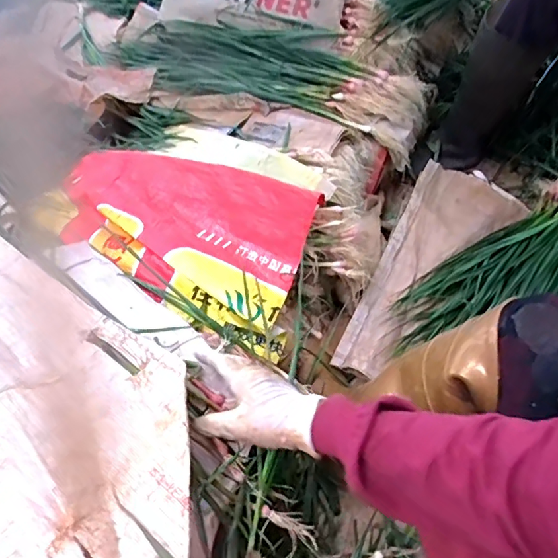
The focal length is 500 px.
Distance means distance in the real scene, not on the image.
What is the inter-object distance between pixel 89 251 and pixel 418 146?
30.70 inches

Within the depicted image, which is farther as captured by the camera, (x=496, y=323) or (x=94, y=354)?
(x=94, y=354)

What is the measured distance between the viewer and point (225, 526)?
0.476 metres

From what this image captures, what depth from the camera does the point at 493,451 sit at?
362 millimetres

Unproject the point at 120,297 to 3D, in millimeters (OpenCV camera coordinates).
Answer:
(-199, 23, 621)

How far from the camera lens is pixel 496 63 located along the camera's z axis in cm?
100.2

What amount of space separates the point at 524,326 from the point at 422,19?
0.896 metres

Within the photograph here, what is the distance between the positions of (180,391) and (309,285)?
0.376 meters

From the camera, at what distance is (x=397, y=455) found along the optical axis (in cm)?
39.3

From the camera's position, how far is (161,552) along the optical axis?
381 millimetres

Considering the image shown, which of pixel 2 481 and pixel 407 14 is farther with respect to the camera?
pixel 407 14

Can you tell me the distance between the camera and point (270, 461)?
0.538 m

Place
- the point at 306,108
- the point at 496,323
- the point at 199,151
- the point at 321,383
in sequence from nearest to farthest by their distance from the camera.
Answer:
the point at 496,323, the point at 321,383, the point at 199,151, the point at 306,108

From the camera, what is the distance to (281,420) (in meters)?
0.451

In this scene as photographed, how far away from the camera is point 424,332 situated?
2.776 ft

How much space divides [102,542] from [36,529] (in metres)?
0.053

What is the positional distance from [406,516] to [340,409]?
0.105 meters

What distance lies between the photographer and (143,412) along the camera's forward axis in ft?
1.564

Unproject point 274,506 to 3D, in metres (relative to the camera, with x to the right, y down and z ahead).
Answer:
(-0.005, 0.234, 0.509)

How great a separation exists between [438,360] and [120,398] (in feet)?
1.055

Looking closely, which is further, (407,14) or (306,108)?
(407,14)

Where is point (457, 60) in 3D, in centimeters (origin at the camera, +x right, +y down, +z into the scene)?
(41.2, -50.5, 114.9)

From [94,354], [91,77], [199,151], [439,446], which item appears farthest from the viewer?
[91,77]
